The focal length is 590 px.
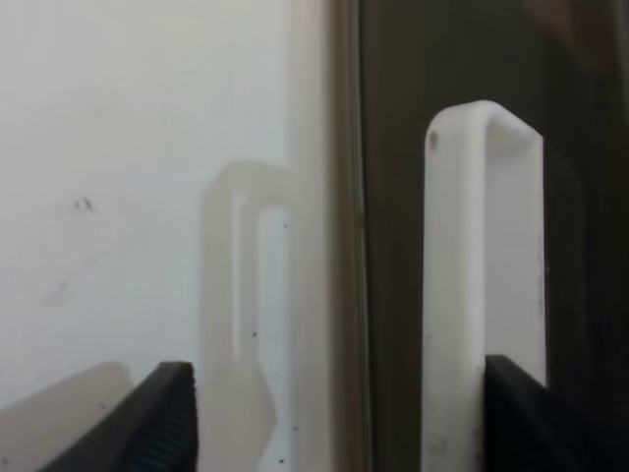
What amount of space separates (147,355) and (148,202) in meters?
0.03

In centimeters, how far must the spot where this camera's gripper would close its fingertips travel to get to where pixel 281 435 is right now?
4.2

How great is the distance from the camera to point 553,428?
8.8cm

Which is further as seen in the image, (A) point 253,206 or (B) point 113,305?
(A) point 253,206

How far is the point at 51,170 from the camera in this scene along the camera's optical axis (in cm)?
11.9

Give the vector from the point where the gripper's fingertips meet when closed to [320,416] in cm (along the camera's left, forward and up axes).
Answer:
(0.2, 4.7, -1.9)

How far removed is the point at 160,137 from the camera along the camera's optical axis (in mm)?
139

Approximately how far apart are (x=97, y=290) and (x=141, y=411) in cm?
3.7

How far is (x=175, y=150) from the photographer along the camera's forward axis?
0.14m

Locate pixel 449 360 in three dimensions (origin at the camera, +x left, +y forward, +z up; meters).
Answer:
(-0.026, 0.114, -0.023)

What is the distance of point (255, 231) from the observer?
0.16m

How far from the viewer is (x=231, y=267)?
0.15 metres

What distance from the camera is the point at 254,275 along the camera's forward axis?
0.504ft

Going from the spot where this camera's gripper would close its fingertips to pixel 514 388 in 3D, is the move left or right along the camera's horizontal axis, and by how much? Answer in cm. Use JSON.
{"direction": "right", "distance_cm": 2.9}

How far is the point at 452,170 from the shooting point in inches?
4.73

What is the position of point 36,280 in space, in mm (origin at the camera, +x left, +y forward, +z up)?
(53, 114, -8)

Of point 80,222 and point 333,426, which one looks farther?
point 333,426

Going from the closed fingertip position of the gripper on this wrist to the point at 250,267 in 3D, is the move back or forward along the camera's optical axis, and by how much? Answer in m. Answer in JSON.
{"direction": "forward", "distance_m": 0.034}

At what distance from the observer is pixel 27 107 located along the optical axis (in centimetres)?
11.7

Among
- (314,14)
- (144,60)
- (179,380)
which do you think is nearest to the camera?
(179,380)

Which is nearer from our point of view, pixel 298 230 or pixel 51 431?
pixel 51 431

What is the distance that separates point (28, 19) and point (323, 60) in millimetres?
91

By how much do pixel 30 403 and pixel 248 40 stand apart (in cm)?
10.6

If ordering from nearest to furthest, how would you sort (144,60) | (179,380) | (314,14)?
(179,380), (144,60), (314,14)

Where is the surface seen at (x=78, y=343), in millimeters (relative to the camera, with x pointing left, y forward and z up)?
(47, 119, -21)

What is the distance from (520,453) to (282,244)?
86 millimetres
